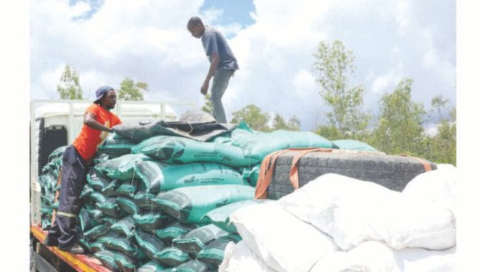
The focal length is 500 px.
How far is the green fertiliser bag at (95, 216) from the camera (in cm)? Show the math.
Opposite edges: (87, 210), (103, 219)
True size ≈ 14.0 cm
Apparent size = √((103 - 87)² + (219 - 210)²) = 18 px
Distance = focal length · true size / apparent size = 500 · 14.0 / 18 = 388.9 cm
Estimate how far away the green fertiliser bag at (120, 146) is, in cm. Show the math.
Opposite edges: (97, 152), (137, 142)
True size ≈ 30.7 cm
Apparent size = √((137 - 97)² + (152 - 142)²) = 41 px
Distance = focal length · true size / apparent size = 500 · 30.7 / 41 = 374.4 cm
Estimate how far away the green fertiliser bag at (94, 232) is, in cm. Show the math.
Opposite edges: (84, 238), (108, 226)
True size ≈ 20.4 cm
Apparent size = √((108 - 84)² + (238 - 226)²) = 27 px
Distance = focal length · true size / apparent size = 500 · 20.4 / 27 = 377.8 cm
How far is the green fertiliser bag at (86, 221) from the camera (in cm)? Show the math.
Opposite edges: (84, 208), (84, 232)
True size ≈ 19.1 cm
Apparent size = 232 - 208 = 24 px
Distance = focal length · true size / apparent size = 500 · 19.1 / 24 = 397.9 cm
